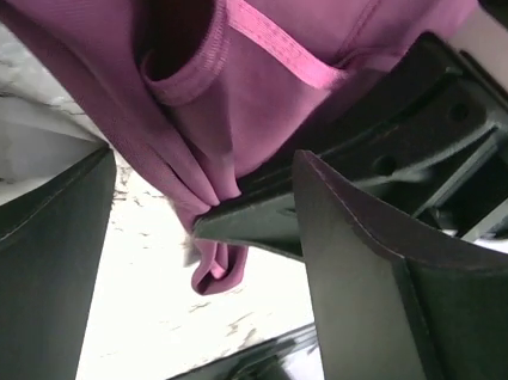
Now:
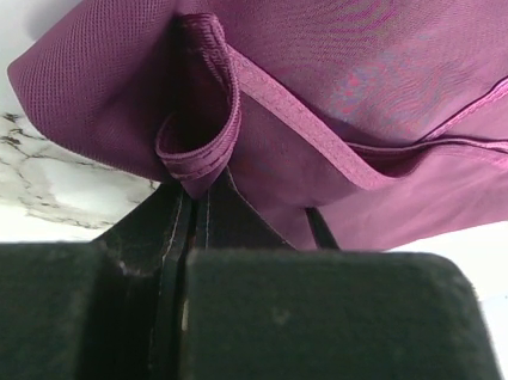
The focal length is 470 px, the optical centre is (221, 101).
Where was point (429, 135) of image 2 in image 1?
[344, 46]
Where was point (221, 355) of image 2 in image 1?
on the gripper
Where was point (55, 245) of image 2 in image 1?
on the gripper
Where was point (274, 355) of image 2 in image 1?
on the gripper
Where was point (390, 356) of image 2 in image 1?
on the gripper
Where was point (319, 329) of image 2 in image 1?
on the gripper
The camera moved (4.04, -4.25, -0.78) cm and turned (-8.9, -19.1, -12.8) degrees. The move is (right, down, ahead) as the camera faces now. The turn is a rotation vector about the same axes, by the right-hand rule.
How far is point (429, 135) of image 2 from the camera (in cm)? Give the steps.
Same point in image 1: (344, 46)
Lens distortion: small
With the camera's turn undone = (344, 46) rotated by (8.9, 19.1, 12.8) degrees = (562, 9)
Shift in x = 562 - 429 = 133 px
Pixels from centre = 562 - 221 = 341 px
Depth = (focal length * move right - pixels from centre * move ahead) / shift = (470 * 4.04 - 341 * (-0.78)) / 133 = (1898.8 - (-265.98)) / 133 = 2164.78 / 133 = 16.3 cm
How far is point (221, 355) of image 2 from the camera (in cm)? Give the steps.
Same point in image 1: it moves with the camera, so can't triangulate
Estimated depth: about 2.9 cm
